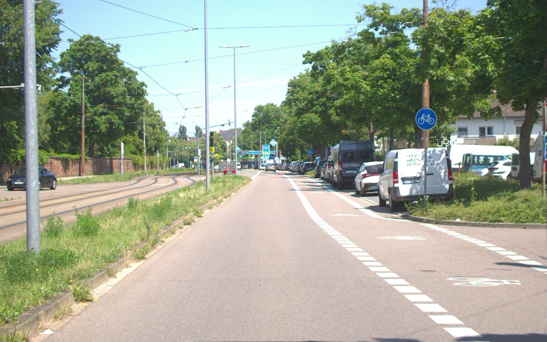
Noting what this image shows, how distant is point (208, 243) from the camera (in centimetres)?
1752

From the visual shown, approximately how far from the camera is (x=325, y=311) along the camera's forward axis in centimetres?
1010

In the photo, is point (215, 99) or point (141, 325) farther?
point (215, 99)

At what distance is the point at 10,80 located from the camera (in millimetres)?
65983

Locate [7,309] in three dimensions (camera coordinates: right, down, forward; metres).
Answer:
(-2.34, 1.24, 8.63)

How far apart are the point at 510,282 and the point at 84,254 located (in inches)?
217

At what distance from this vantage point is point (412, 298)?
433 inches

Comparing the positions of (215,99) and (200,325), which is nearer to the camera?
(200,325)

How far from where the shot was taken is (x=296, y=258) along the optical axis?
15.3 metres

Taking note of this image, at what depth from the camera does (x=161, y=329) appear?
8.93 metres

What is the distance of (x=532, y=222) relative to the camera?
22.0 metres

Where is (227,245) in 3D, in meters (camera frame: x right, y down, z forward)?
(-0.78, 1.37, 17.16)

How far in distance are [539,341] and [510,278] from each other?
4.49 meters

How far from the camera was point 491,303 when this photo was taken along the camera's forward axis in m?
10.7

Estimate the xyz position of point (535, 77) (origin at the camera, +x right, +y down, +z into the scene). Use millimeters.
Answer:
(6910, -2333, 25536)

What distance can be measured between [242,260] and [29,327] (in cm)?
674

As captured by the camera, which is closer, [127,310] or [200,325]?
[200,325]

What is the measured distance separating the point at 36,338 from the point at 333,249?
9071mm

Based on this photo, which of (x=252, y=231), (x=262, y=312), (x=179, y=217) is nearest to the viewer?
(x=262, y=312)

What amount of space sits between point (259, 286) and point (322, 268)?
235 centimetres

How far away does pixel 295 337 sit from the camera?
8550 millimetres

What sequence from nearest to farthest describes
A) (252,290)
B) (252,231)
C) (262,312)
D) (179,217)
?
(262,312), (252,290), (252,231), (179,217)

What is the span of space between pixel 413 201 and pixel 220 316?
21.1 m
